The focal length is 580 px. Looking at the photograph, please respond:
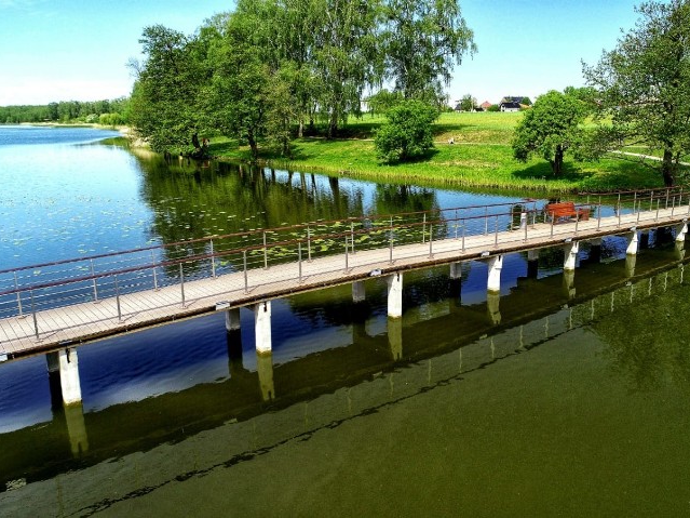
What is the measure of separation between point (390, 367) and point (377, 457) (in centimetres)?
478

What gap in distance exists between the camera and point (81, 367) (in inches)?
701

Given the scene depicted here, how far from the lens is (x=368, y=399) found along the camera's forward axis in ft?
50.9

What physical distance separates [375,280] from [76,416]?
13.6 metres

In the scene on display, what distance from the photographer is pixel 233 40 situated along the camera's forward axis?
78303 millimetres

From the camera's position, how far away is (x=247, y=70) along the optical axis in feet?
232

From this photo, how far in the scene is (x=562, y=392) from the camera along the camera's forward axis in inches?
610

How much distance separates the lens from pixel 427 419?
14379 mm

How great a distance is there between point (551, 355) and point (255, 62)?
64.3m

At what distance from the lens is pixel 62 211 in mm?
43339

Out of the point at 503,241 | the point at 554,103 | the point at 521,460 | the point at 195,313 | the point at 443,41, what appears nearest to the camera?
the point at 521,460

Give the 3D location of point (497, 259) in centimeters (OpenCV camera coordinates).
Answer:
(603, 0, 2257)

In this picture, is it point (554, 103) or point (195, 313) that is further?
point (554, 103)

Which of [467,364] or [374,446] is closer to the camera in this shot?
[374,446]

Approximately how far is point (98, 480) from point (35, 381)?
18.8ft

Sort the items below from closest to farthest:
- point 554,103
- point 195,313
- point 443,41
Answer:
point 195,313, point 554,103, point 443,41

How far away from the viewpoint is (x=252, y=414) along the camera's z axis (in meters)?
15.0

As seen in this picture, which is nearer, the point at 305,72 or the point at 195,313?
the point at 195,313

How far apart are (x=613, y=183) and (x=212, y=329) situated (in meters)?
40.8

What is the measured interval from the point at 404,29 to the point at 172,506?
225 ft

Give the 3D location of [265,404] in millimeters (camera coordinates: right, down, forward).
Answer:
(-2089, 3840, 15462)

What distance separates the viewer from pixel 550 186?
163 feet

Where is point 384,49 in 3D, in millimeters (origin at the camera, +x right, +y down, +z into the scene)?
(4986, -25970, 71704)
